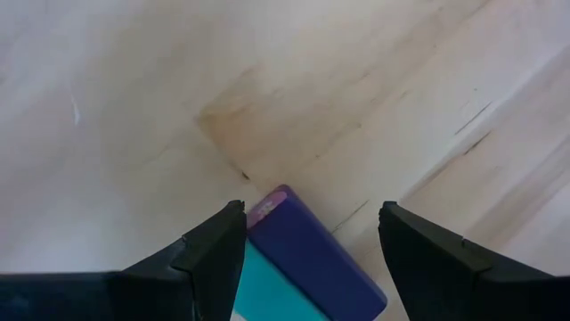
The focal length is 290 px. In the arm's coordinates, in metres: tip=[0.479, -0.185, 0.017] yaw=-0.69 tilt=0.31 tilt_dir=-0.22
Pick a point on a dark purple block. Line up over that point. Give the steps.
Dark purple block: pixel (289, 236)
Going straight down, the gripper lands at: (307, 206)
Offset right in the picture: about -0.007 m
Offset up in the picture: about -0.011 m
Picture right, in the arm's axes = (cos(yaw), sin(yaw)) = (cos(-0.69), sin(-0.69)) = (0.771, -0.637)
Picture up, in the arm's axes = (-sin(yaw), cos(yaw)) = (0.637, 0.771)
Move = offset right * picture right + offset up * picture up = -0.007 * (0.771, -0.637) + (-0.011) * (0.637, 0.771) = (-0.012, -0.004) m
New position = tip + move = (0.479, -0.185) + (-0.012, -0.004) = (0.467, -0.189) m
Distance to move = sqrt((-0.012)^2 + (-0.004)^2) = 0.013 m
Lined up to begin with (within 0.02 m)? 0.013 < 0.02, so yes
